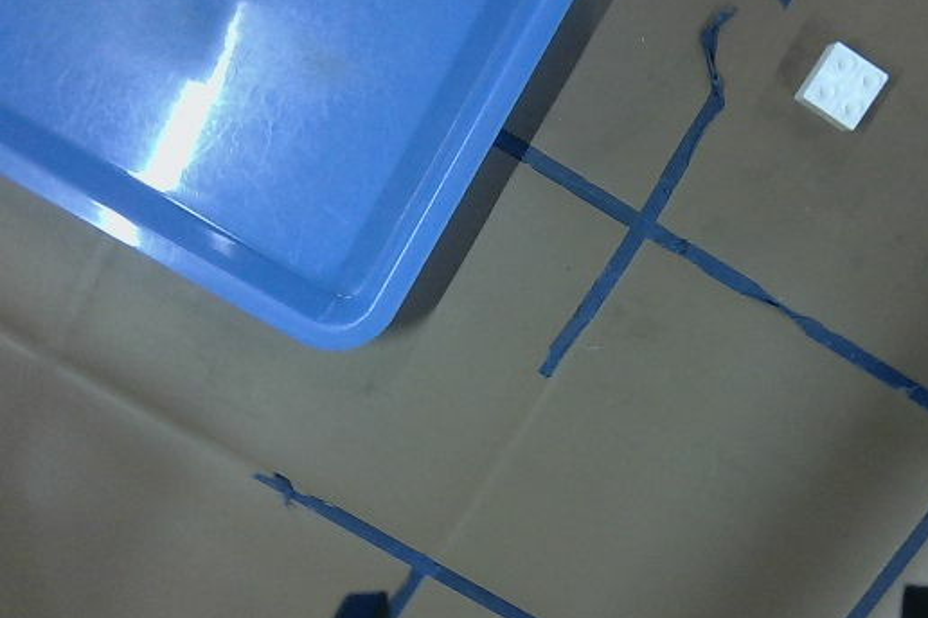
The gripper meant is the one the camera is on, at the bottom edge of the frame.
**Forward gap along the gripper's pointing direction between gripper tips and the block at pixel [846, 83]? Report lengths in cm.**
27.9 centimeters

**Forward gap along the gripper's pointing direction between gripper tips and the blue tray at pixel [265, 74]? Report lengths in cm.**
30.0 centimeters

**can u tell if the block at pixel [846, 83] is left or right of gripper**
Right

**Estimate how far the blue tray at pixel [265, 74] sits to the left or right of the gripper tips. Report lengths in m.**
Left: 0.179 meters

